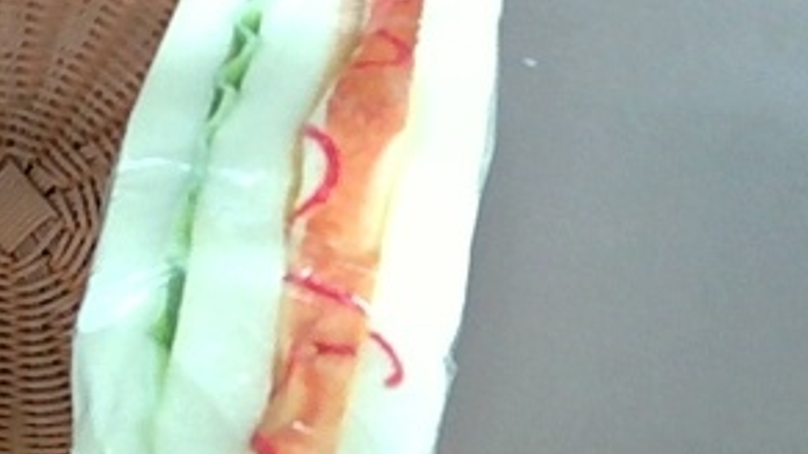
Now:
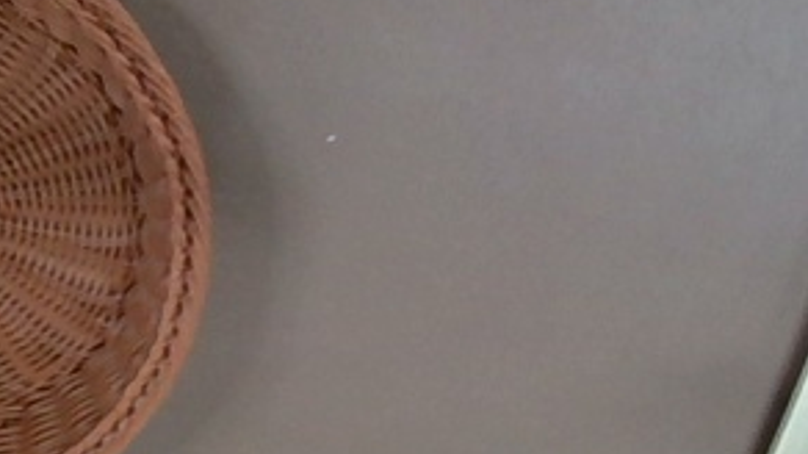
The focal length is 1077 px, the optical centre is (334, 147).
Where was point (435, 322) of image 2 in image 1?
[694, 288]
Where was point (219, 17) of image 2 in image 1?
out of view
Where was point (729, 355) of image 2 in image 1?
out of view
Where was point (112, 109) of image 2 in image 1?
hidden
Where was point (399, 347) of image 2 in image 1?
[650, 327]
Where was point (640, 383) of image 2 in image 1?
out of view
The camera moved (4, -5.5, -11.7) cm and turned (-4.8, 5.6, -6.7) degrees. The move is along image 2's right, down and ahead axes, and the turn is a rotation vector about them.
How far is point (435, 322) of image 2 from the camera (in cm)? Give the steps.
In image 1: (694, 288)
Lens distortion: small
With the camera's turn undone = (694, 288) rotated by (4.8, -5.6, 6.7) degrees = (565, 228)
Parallax in x = 565 - 435 = 130 px
Pixels from centre = 565 - 334 = 231 px
Depth = (focal length · move right - pixels from centre · move ahead) / parallax = (1077 · 4 - 231 · (-11.7)) / 130 = (4308 - (-2702.7)) / 130 = 7010.7 / 130 = 53.9 cm
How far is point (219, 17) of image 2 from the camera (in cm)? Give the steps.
In image 1: out of view, so can't triangulate
Depth by eye ≈ 51.2 cm
